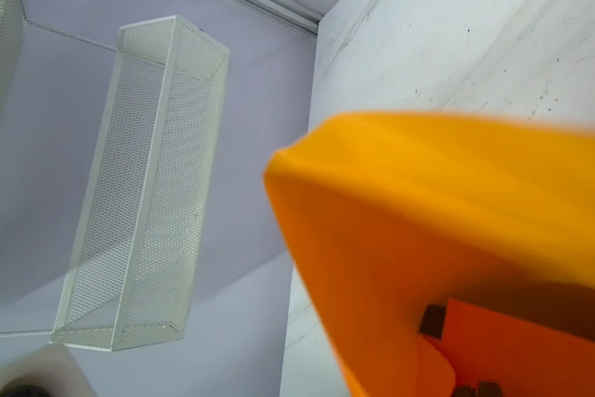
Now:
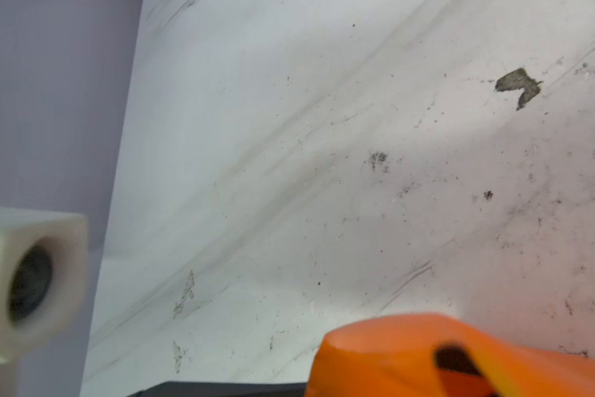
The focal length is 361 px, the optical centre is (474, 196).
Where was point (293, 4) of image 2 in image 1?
[418, 24]
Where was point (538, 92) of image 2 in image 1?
out of view
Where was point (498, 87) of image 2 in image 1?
out of view
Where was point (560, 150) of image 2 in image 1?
out of view
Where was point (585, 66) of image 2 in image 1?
out of view
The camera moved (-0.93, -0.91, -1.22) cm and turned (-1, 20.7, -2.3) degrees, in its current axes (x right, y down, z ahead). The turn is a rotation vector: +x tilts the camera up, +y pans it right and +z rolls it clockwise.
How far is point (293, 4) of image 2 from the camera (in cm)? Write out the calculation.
Match in image 1: (418, 24)
Lens distortion: small, but non-square pixels can throw off triangulation
Estimated depth ≈ 35.9 cm
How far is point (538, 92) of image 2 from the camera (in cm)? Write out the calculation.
Match in image 1: out of view, so can't triangulate
Estimated depth ≈ 24.1 cm
